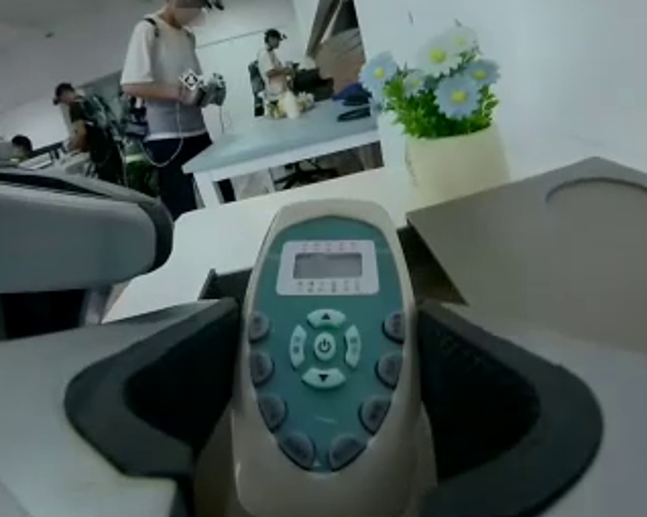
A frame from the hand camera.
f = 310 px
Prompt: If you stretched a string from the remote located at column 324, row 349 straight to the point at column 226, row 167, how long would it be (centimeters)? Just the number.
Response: 92

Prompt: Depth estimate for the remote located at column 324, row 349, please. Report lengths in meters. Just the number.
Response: 0.09

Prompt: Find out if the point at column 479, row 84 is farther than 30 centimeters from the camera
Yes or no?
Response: no

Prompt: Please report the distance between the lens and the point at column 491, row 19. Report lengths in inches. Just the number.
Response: 13

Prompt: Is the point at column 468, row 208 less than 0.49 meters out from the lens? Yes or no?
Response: yes

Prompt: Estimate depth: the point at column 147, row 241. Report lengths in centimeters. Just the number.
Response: 9

